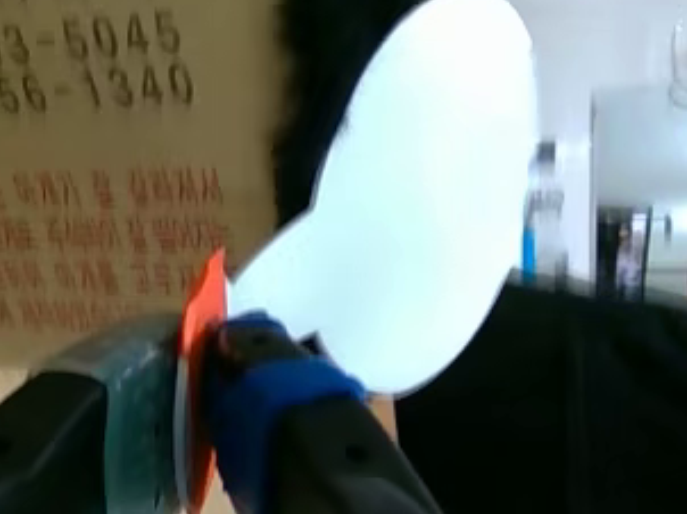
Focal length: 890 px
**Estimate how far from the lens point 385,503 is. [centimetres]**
Approx. 7.9 cm

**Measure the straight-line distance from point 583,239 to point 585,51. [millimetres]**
Approx. 473 mm

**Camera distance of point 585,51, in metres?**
Approx. 2.311 m

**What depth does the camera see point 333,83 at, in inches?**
Approx. 4.8 in

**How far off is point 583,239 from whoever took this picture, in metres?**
Approx. 2.346 m

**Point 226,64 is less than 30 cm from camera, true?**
Yep

